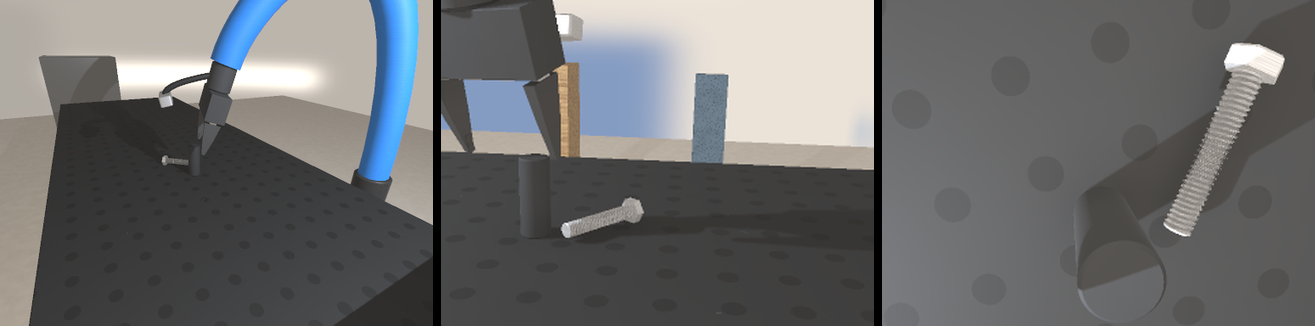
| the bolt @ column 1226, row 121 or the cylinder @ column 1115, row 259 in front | the cylinder |
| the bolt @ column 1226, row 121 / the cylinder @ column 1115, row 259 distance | 10.0 centimeters |
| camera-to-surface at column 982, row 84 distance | 18.8 centimeters |
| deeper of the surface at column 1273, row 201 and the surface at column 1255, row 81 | the surface at column 1273, row 201 |
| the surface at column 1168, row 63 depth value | 19.5 centimeters |
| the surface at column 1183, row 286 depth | 21.7 centimeters |
